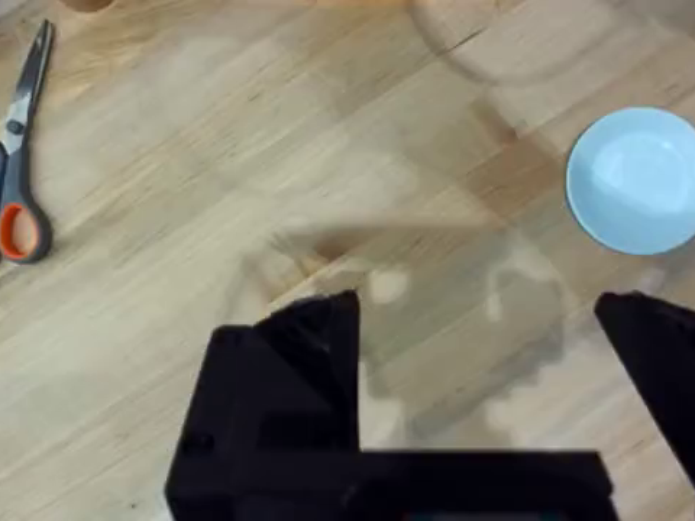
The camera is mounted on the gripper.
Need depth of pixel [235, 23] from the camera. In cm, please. 43.3 centimeters
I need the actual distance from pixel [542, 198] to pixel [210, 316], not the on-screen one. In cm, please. 27.9 centimeters
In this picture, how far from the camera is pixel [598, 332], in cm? 40.6 centimeters
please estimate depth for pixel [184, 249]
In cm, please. 42.6 centimeters
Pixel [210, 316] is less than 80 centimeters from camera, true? Yep
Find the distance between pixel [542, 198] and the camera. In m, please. 0.414 meters
